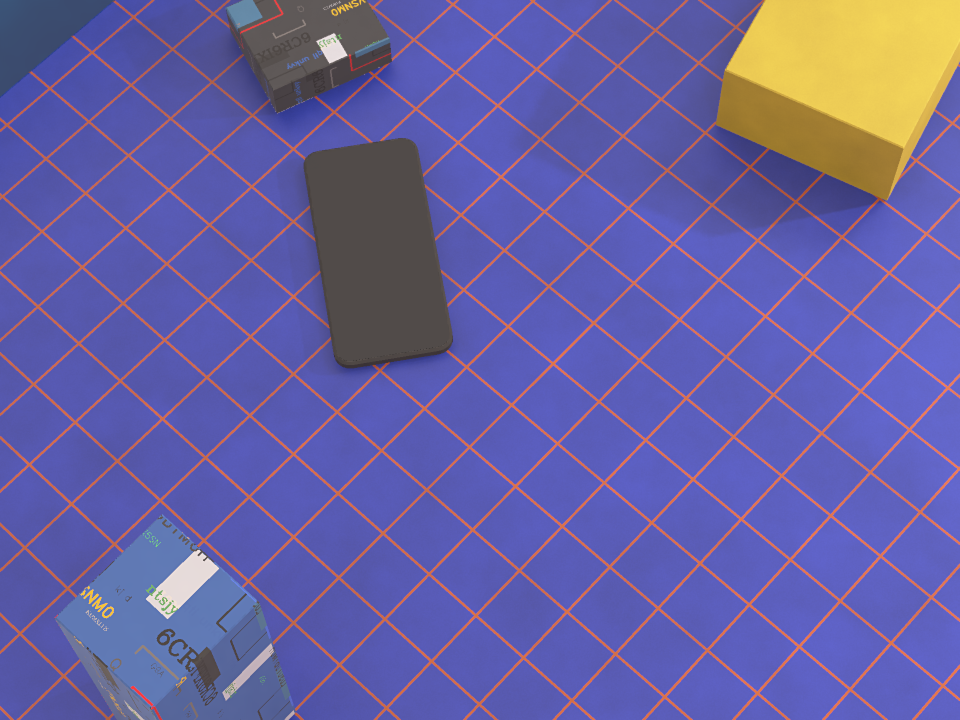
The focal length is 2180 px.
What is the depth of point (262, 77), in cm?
139.1
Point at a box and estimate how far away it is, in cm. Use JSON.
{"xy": [307, 45], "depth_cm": 139.0}
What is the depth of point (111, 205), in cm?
137.6
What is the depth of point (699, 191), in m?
1.374
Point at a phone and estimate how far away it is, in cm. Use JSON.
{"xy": [377, 253], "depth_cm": 134.9}
